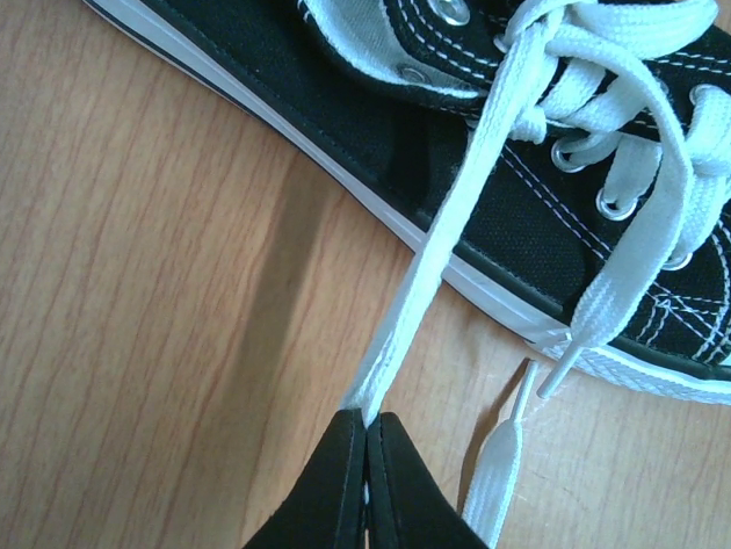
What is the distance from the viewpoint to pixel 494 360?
13.0cm

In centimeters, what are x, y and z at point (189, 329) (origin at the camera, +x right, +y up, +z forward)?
(-4.5, -1.4, 11.7)

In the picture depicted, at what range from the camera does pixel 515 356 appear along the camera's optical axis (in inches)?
5.17

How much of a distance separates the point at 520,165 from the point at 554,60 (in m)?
0.023

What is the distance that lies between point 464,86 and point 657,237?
2.03 inches

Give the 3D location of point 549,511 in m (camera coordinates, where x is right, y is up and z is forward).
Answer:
(0.054, -0.070, 0.132)

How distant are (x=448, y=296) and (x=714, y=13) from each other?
8.3cm

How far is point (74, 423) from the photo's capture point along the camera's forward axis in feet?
0.366

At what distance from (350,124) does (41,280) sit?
8.5cm

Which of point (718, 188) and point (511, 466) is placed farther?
point (511, 466)

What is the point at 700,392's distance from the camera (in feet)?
0.374

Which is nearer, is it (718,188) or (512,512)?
(718,188)

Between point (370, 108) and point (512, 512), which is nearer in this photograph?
point (370, 108)

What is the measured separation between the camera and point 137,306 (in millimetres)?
115

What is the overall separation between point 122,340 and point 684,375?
0.140 meters

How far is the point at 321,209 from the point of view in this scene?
123 mm

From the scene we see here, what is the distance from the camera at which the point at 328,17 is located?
0.085m

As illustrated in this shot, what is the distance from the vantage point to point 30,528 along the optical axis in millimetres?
110

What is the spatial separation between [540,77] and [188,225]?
89 millimetres

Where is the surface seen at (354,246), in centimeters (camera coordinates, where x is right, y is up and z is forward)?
(-0.3, 0.8, 12.4)

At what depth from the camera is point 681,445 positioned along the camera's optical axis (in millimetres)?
140
